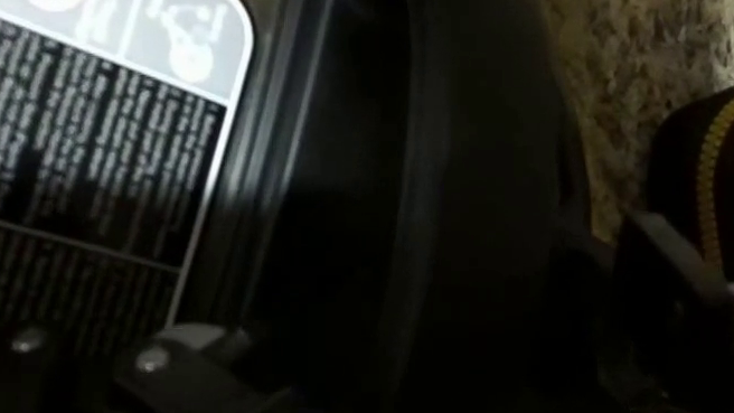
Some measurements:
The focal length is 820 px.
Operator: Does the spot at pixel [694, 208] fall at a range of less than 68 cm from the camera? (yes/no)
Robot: Yes.
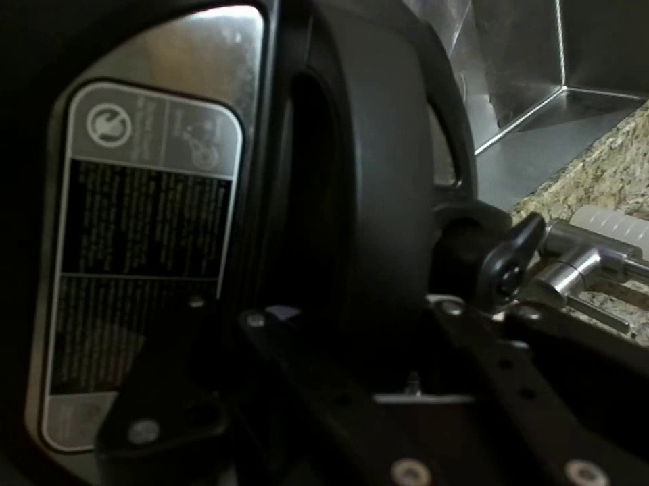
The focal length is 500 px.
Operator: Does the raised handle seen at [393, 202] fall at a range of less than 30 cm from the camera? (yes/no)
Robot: Yes.
